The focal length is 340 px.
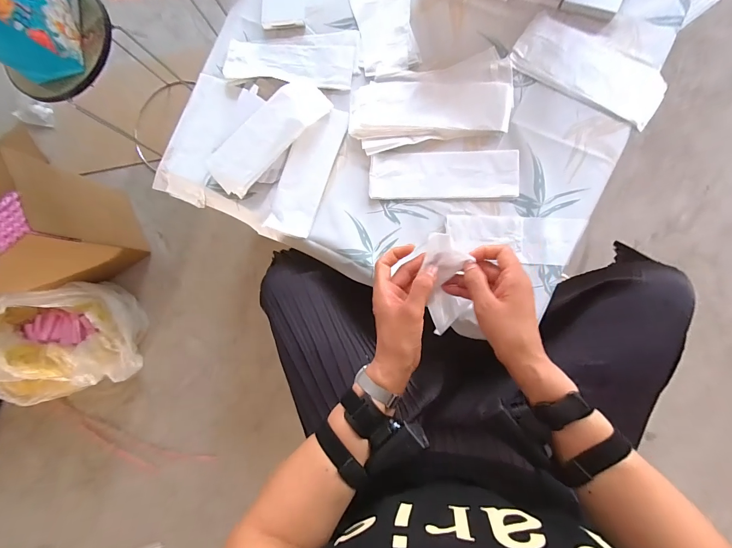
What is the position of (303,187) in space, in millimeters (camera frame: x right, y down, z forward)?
(-118, -165, 654)

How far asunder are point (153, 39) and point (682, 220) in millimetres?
1860

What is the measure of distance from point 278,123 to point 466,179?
36.3 cm

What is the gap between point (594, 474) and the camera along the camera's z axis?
31.7 centimetres

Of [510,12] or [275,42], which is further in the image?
[275,42]

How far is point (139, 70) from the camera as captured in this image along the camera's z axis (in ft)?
3.780

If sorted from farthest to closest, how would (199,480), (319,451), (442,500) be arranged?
(199,480) → (319,451) → (442,500)

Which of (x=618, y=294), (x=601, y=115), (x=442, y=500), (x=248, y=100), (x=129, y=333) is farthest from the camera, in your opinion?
(x=129, y=333)

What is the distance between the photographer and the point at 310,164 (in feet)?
2.147

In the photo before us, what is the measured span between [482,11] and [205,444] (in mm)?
1340

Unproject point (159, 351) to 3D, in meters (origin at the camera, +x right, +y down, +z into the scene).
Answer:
(-0.715, 0.269, 1.190)

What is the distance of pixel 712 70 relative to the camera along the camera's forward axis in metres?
1.043

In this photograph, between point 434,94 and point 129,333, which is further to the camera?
point 129,333

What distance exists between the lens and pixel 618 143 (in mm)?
573

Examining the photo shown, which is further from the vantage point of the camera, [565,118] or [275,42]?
[275,42]

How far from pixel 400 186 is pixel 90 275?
3.653 ft

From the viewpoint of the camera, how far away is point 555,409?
0.324 metres

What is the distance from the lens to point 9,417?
4.136 feet

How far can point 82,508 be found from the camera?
1313 millimetres

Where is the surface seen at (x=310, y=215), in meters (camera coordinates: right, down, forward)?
(-0.106, -0.110, 0.650)

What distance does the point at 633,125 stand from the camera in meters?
0.580

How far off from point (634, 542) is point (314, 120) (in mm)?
706

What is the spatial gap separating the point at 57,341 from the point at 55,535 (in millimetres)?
780
